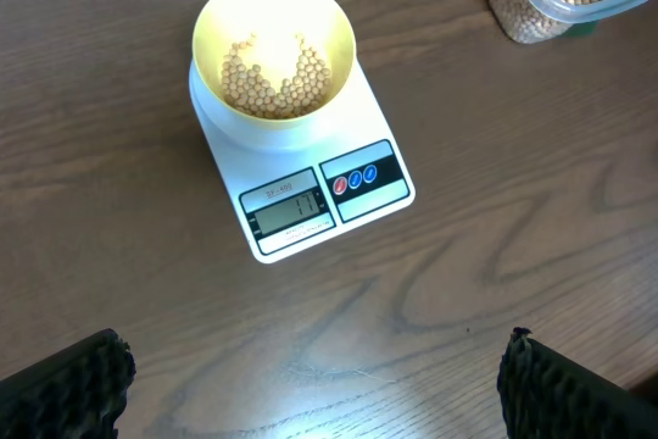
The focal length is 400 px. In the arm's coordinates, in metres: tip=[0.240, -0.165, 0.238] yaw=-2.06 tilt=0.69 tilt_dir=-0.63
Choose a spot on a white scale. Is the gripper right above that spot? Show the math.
White scale: at (314, 176)
Spot straight below the gripper: (284, 323)
Offset right in the picture ≈ 0.021 m
Offset up in the picture ≈ 0.122 m
Picture right, in the arm's axes = (cos(yaw), sin(yaw)) = (cos(-2.06), sin(-2.06)) = (-0.470, -0.883)
Picture up, in the arm's axes = (-sin(yaw), cos(yaw)) = (0.883, -0.470)
Move = offset right · picture right + offset up · picture up = 0.021 · (-0.470, -0.883) + 0.122 · (0.883, -0.470) = (0.098, -0.076) m
Goal = tip + move = (0.240, -0.165) + (0.098, -0.076) = (0.338, -0.241) m
Distance to move = √(0.098² + (-0.076)²) = 0.124 m
Lined up (within 0.02 m)? 0.124 ≥ 0.02, so no
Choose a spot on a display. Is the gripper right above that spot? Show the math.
Display: at (299, 207)
Spot straight below the gripper: (284, 323)
Offset right in the picture ≈ 0.009 m
Offset up in the picture ≈ 0.094 m
Picture right, in the arm's axes = (cos(yaw), sin(yaw)) = (cos(-2.06), sin(-2.06)) = (-0.470, -0.883)
Picture up, in the arm's axes = (-sin(yaw), cos(yaw)) = (0.883, -0.470)
Move = offset right · picture right + offset up · picture up = 0.009 · (-0.470, -0.883) + 0.094 · (0.883, -0.470) = (0.079, -0.052) m
Goal = tip + move = (0.240, -0.165) + (0.079, -0.052) = (0.319, -0.217) m
Distance to move = √(0.079² + (-0.052)²) = 0.095 m
Lined up (within 0.02 m)? 0.095 ≥ 0.02, so no
